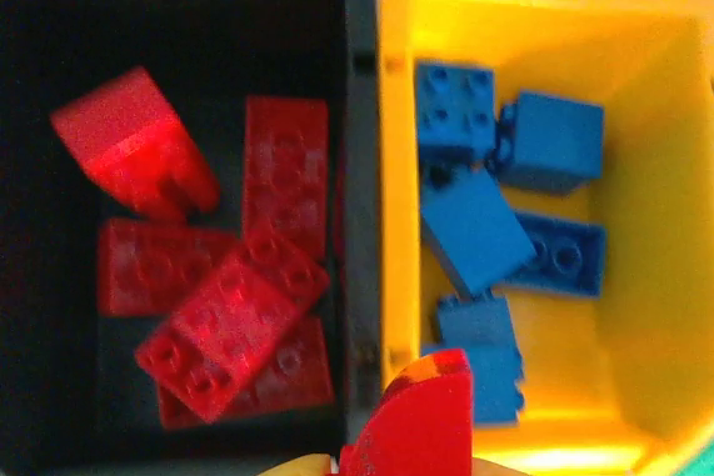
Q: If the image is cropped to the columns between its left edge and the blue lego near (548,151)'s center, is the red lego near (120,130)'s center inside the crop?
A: Yes.
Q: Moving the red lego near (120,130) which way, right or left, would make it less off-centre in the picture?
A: Right.
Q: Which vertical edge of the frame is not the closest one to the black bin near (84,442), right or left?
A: Right.
